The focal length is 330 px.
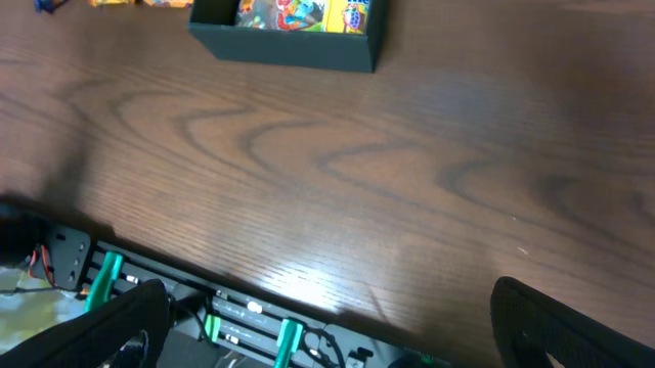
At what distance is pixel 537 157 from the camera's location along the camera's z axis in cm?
33.6

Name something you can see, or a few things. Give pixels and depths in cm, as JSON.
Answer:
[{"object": "container", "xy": [287, 46], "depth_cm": 35.7}]

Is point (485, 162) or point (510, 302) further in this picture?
point (485, 162)

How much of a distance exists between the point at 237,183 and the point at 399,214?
19.2 centimetres

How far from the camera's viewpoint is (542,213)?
1.075ft

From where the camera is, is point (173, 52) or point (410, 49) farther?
point (173, 52)

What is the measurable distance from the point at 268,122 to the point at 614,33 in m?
0.38

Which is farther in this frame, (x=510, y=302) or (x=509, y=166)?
(x=509, y=166)

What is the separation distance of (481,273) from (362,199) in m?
0.14

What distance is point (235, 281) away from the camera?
1.255ft

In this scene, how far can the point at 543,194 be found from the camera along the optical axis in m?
0.33

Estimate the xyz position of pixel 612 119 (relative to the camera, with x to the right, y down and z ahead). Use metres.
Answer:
(0.287, -0.063, 0.327)

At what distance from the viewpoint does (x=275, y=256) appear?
14.85 inches

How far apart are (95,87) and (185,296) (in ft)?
1.08

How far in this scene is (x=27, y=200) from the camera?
462 mm

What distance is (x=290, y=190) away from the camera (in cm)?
38.5

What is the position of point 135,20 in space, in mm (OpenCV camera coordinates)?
(-269, -230, 468)

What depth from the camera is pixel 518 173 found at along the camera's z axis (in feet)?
1.11
